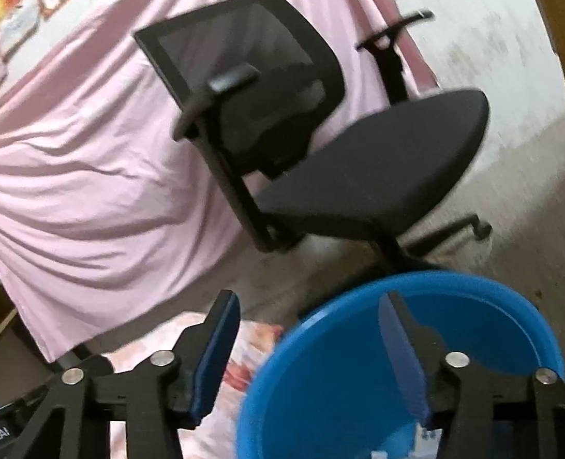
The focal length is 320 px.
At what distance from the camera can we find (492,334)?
9.07 inches

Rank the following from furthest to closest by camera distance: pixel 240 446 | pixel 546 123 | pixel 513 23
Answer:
1. pixel 546 123
2. pixel 513 23
3. pixel 240 446

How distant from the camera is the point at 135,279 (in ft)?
3.522

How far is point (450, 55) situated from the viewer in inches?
38.57

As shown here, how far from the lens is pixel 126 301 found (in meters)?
1.085

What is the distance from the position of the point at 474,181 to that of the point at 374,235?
3.416 ft

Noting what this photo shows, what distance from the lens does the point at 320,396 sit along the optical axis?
31.3 centimetres

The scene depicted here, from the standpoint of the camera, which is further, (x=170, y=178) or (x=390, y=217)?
(x=170, y=178)

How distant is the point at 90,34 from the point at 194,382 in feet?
3.734

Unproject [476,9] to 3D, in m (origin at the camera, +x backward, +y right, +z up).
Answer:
(-0.908, 0.800, 0.921)

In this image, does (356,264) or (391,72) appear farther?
(356,264)

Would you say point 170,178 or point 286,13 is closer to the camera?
point 286,13

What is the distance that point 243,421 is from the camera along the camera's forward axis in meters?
0.247

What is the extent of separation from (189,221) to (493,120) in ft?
4.279

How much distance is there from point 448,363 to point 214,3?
90.6 centimetres

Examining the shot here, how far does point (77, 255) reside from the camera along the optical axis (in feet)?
3.305

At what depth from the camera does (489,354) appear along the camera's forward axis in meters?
0.232

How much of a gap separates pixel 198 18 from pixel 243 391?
791mm

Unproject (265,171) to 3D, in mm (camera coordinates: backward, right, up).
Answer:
(-795, -45, 146)

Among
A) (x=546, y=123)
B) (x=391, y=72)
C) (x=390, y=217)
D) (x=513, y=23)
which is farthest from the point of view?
(x=546, y=123)

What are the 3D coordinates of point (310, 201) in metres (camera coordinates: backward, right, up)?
(-0.473, 0.041, 0.042)

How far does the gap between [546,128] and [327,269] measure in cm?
134.3

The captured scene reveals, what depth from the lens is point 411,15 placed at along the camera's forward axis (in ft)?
1.808
